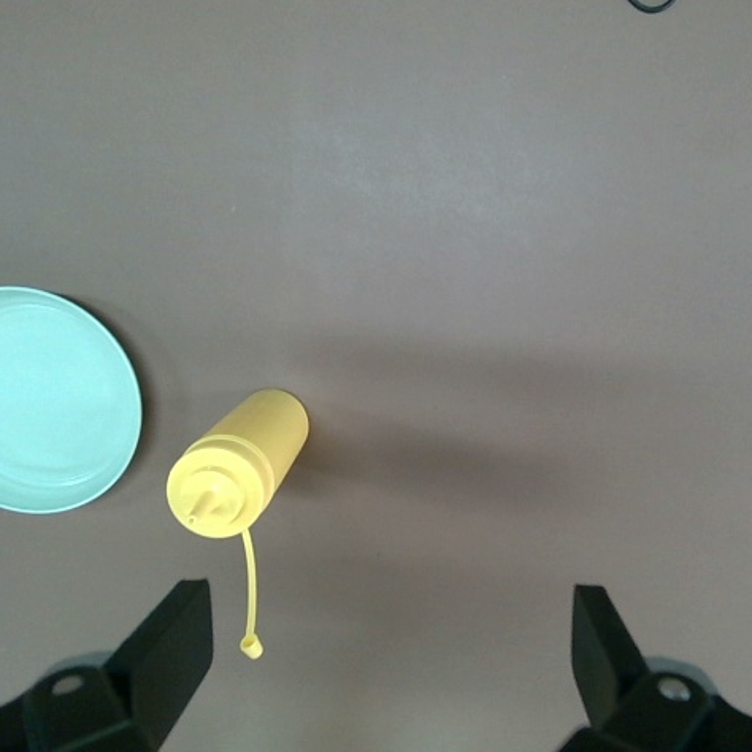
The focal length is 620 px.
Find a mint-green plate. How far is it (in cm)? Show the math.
Location: (34, 402)
Edge pixels: (34, 289), (34, 513)
Size in the image = 513 - 289 = 224 px
Real size ≈ 19.9 cm
Depth = focal length * real size / size in the image = 620 * 19.9 / 224 = 55.1 cm
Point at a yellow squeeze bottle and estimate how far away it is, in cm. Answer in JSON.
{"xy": [224, 481], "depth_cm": 38.1}
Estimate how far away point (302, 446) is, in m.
0.549
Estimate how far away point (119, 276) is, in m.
0.522
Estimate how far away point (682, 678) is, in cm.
10.7
